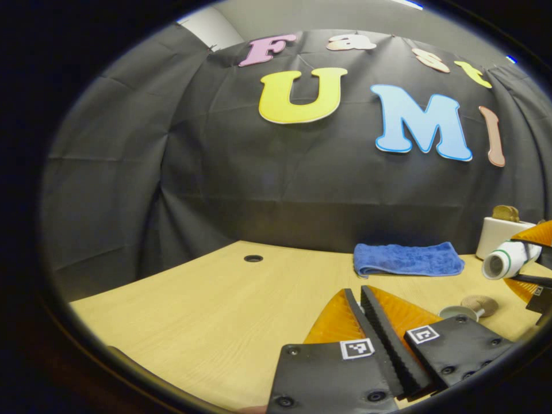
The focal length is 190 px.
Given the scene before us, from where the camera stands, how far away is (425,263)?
1.200 feet

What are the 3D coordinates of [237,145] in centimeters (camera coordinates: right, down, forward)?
(-15.6, -26.4, 65.0)

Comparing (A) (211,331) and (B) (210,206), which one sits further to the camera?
(B) (210,206)

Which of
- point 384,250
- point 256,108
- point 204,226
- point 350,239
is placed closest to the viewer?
point 384,250

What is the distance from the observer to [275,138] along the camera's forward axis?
2.021 feet

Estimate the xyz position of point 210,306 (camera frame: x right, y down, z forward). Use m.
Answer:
(-0.131, 0.202, 0.273)

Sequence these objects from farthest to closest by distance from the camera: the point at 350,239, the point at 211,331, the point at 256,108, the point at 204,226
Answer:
the point at 204,226 > the point at 256,108 > the point at 350,239 > the point at 211,331

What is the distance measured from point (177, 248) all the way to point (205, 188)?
1.143 feet

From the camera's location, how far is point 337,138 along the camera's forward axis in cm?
55.2

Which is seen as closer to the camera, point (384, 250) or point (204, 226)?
point (384, 250)

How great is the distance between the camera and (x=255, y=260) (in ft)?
1.740

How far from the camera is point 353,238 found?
0.566 metres

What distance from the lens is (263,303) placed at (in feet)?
0.978

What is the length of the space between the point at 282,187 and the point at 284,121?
0.900ft

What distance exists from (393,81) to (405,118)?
23.4 centimetres

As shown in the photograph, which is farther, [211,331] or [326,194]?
[326,194]

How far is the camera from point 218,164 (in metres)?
0.674

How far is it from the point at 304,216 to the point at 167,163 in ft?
2.155

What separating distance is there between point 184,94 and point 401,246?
1241mm

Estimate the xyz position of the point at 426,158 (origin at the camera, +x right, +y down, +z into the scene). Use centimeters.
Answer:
(49.5, -19.2, 43.8)

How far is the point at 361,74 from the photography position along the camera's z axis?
50.5 centimetres

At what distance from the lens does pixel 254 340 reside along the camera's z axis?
0.193 metres

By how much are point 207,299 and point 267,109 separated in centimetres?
70.3
